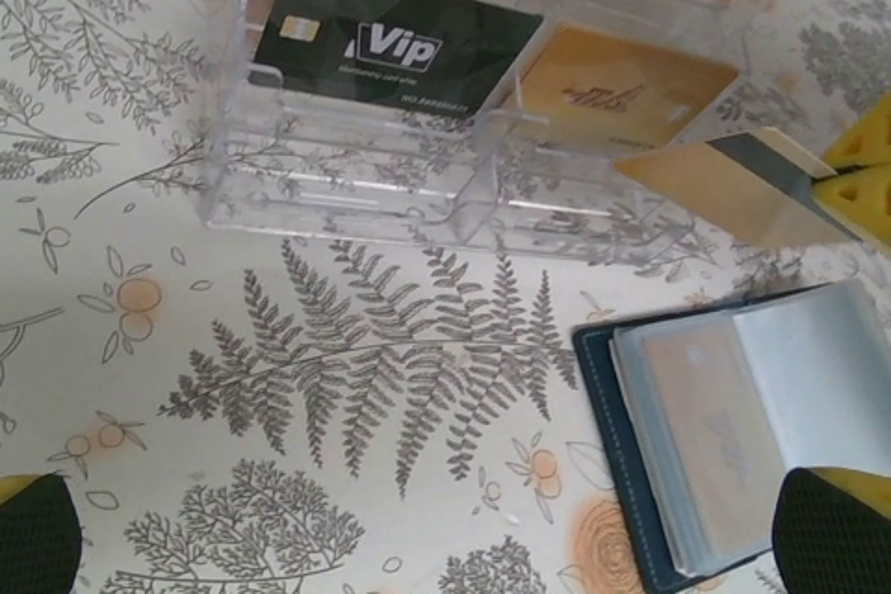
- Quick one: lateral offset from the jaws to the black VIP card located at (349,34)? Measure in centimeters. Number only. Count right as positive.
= -2.2
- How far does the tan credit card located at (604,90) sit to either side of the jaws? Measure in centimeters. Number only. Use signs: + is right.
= +7.1
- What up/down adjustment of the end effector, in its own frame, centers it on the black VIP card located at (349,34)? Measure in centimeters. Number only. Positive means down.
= -3.0
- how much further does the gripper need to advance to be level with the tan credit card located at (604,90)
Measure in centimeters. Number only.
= 20.2
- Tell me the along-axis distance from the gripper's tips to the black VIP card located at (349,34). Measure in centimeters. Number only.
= 16.7
